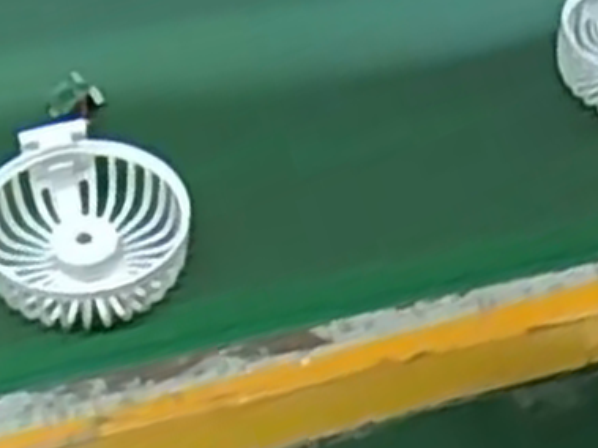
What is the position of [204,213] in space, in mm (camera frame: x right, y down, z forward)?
(-83, -9, 1098)

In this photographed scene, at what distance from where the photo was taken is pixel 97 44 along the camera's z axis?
3.360 feet

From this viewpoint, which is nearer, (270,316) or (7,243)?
(7,243)

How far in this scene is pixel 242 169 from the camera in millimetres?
1098

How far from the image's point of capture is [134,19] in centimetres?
103.0

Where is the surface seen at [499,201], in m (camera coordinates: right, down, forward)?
(0.178, -0.020, 1.139)

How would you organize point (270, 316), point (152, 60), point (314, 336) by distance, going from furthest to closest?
1. point (270, 316)
2. point (152, 60)
3. point (314, 336)

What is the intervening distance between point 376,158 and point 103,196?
60.2cm

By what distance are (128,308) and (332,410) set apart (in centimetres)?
9.4

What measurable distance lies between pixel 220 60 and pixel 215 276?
0.192 m

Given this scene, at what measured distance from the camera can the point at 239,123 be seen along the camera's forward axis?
1.086 meters

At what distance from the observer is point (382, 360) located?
50.4 cm

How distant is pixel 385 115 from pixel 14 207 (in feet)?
2.036

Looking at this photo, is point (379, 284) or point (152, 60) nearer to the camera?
point (152, 60)

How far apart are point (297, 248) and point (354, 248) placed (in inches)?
2.43

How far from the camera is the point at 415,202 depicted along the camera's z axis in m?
1.143

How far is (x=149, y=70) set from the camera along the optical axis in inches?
41.23

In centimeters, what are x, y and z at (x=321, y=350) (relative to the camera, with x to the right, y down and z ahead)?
(0.9, 5.1, 50.8)

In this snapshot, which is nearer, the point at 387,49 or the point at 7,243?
the point at 7,243

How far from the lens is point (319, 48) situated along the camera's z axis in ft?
3.572

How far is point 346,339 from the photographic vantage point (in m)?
0.513

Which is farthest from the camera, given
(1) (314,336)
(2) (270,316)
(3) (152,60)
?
(2) (270,316)
